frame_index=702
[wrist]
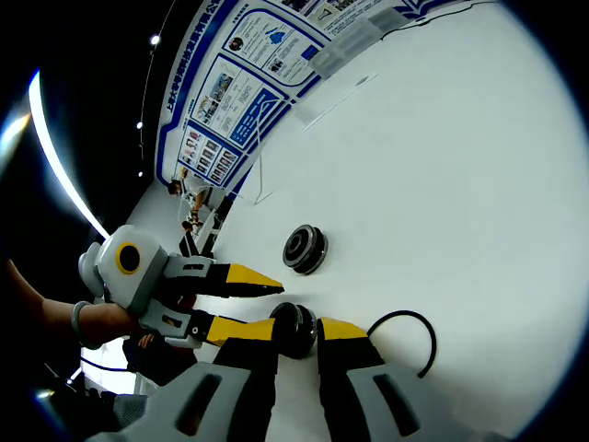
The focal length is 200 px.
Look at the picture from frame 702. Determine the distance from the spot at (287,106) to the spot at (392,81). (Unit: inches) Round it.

The real-world distance between the spot at (287,106) and the spot at (392,81) is approximately 86 inches.

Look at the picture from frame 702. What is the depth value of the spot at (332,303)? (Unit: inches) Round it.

The depth of the spot at (332,303) is 5 inches.

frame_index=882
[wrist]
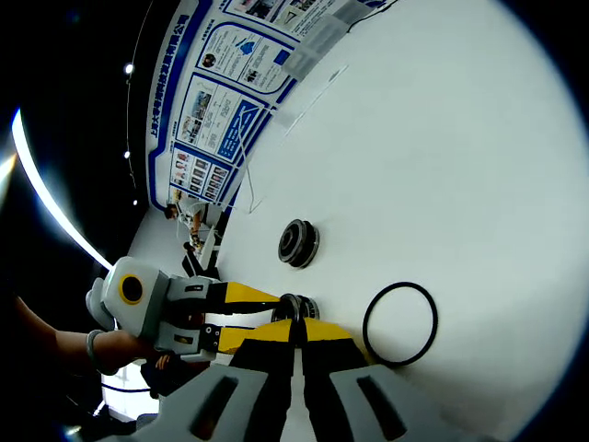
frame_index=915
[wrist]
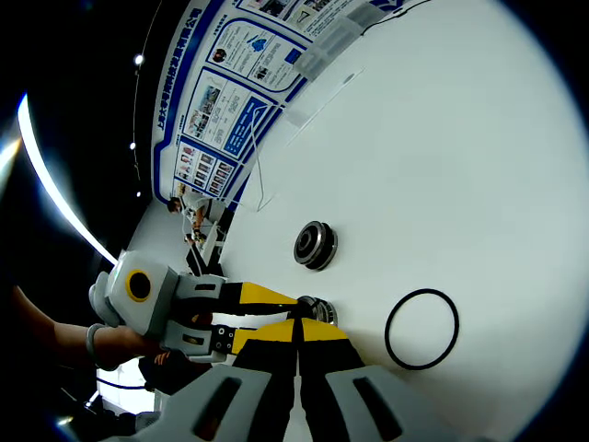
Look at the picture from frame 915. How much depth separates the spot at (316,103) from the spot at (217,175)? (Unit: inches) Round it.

The difference in camera distance, the spot at (217,175) minus the spot at (316,103), is 101 inches.

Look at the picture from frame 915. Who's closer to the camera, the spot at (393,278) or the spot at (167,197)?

The spot at (393,278) and the spot at (167,197) differ in depth, and the closer of them is the spot at (393,278).

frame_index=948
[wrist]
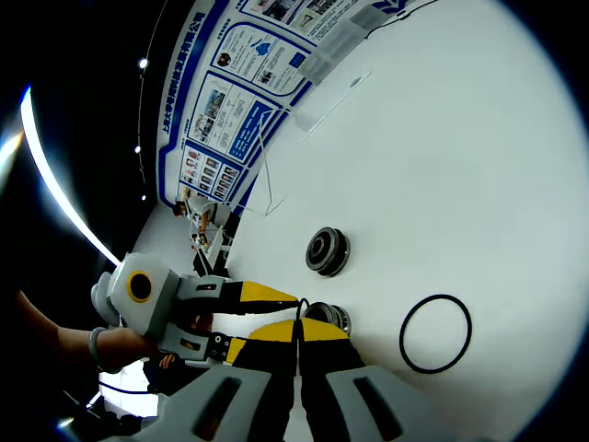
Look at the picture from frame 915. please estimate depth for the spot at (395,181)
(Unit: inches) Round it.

Seen from the camera, the spot at (395,181) lies at a depth of 5 inches.

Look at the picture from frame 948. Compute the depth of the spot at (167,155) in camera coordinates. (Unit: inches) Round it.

Along the camera's viewing axis, the spot at (167,155) is 106 inches out.

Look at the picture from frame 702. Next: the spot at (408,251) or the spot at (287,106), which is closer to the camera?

The nearer to the camera, of the spot at (408,251) and the spot at (287,106), is the spot at (408,251).

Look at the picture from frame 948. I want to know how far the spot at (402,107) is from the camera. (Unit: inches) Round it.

The range from the camera to the spot at (402,107) is 7 inches.

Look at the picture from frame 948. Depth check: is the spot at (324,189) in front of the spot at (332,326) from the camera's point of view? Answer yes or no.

No

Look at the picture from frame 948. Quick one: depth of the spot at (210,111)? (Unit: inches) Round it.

Relative to the camera, the spot at (210,111) sits at a depth of 80 inches.

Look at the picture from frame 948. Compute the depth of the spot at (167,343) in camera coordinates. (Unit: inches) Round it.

From where the picture was taken, the spot at (167,343) is about 5 inches away.

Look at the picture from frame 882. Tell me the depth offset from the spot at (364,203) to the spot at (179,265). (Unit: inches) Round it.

The spot at (179,265) is more remote from the camera than the spot at (364,203) by 141 inches.

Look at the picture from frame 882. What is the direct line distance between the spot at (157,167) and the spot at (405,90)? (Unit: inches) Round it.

A string stretched from the spot at (157,167) to the spot at (405,90) would measure 153 inches.

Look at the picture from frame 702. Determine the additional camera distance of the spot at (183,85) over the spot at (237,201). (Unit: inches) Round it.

The additional distance from the camera to the spot at (183,85), beyond the spot at (237,201), is 40 inches.

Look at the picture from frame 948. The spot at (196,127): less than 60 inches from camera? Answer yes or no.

No

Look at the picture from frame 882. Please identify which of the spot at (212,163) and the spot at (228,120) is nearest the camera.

Comparing how far the spot at (212,163) and the spot at (228,120) are from the camera, the nearer is the spot at (228,120).

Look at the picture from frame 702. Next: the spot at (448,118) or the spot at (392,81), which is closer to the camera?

Comparing the spot at (448,118) and the spot at (392,81), the smaller distance from the camera belongs to the spot at (448,118).

